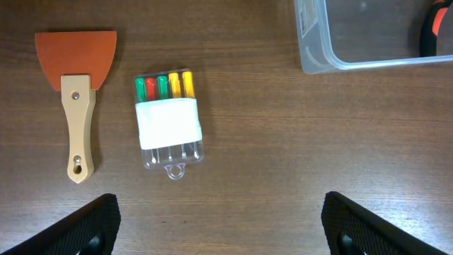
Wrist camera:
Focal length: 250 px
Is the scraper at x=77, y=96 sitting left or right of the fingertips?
left
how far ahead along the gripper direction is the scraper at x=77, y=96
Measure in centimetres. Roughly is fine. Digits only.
20
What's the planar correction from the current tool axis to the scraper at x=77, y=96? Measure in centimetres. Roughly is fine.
left: 17 / down: 3
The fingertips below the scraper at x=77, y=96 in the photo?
yes
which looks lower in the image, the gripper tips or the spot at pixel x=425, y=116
the gripper tips
